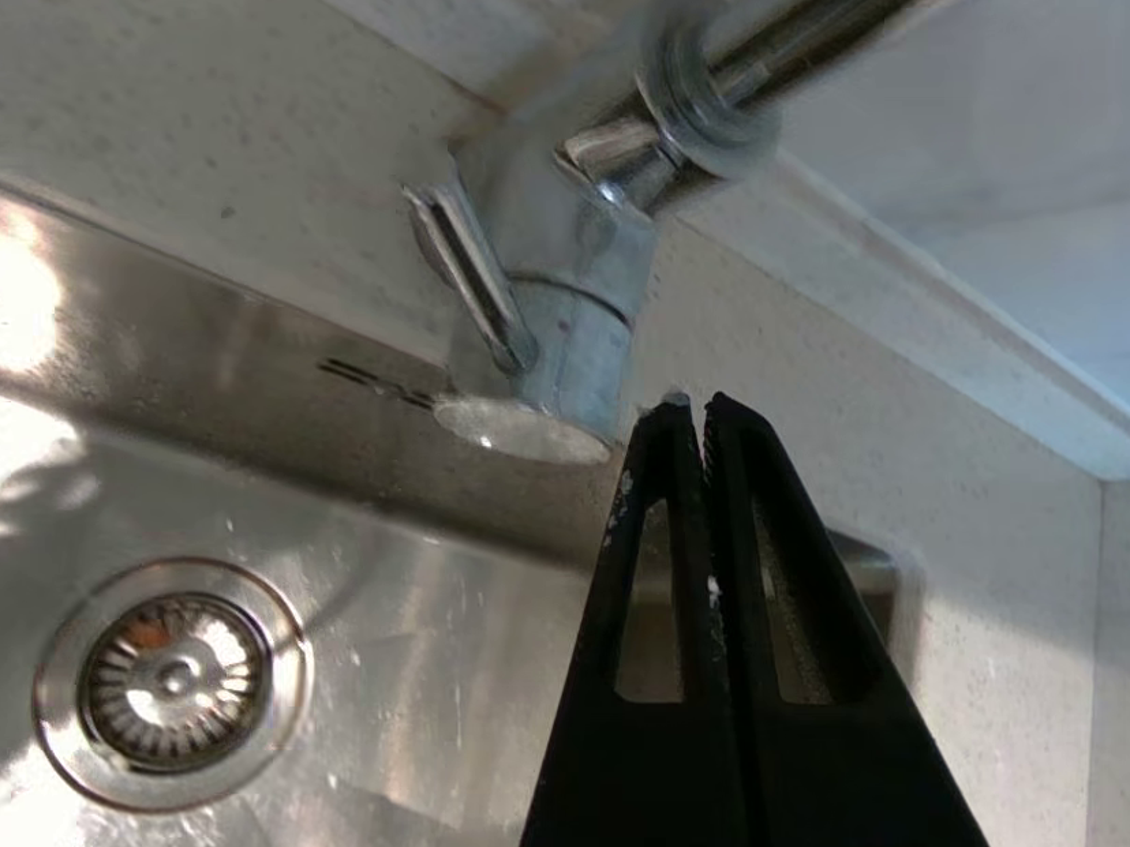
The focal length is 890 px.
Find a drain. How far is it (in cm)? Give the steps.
Pixel: (169, 685)
Edges: (171, 561), (171, 808)
Apparent size = 808 - 561 = 247 px
Actual size ≈ 12.2 cm
Distance from the camera = focal length × actual size / apparent size = 890 × 12.2 / 247 = 44.0 cm
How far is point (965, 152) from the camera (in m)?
0.31
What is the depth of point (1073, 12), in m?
0.25
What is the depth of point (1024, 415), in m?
0.47
